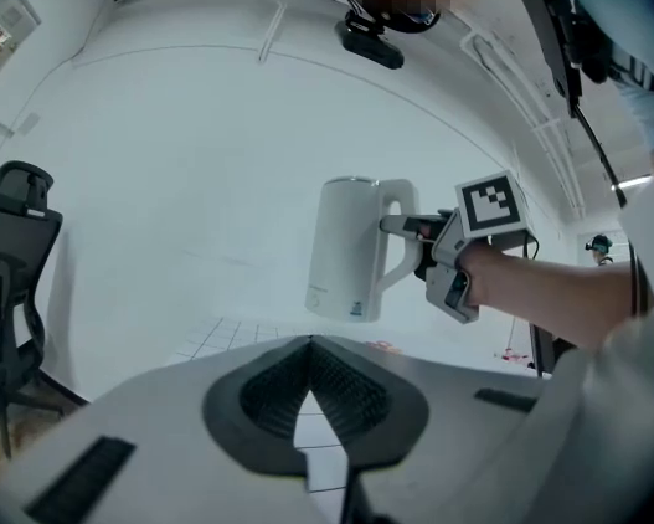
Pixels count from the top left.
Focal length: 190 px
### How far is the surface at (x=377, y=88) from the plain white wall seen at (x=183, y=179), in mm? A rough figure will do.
1010 millimetres.

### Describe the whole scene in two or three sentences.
A person's arm reaches in from the right, wearing a gripper device with a black-and-white marker cube on it, and holds a white electric kettle by its handle in front of a plain white wall. A black office chair stands at the left, and pipes run along the upper part of the room. The dark, ridged fingers of the camera's own gripper fill the bottom centre, with white tiles visible between and behind them.

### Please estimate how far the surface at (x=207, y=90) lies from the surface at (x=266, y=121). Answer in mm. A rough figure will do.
321 millimetres.

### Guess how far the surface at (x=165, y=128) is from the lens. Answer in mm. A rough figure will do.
478 millimetres.

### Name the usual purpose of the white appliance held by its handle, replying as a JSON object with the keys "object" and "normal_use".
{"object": "electric kettle", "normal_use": "boiling water"}

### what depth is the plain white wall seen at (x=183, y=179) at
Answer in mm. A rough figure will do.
535 millimetres.

